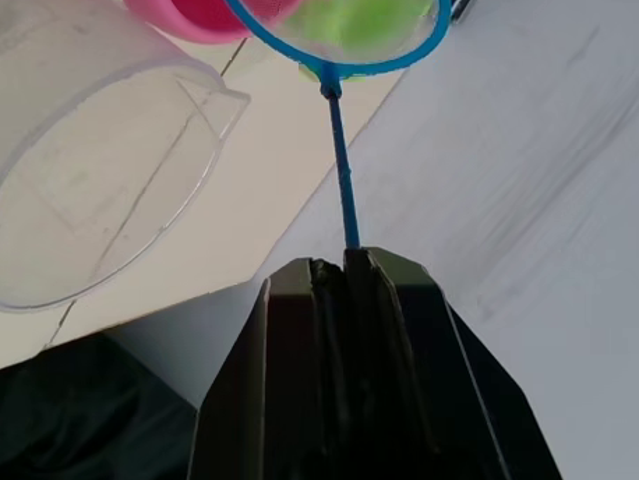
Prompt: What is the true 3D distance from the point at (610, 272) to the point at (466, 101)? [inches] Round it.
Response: 10 inches.

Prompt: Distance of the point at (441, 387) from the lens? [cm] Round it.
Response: 6 centimetres.

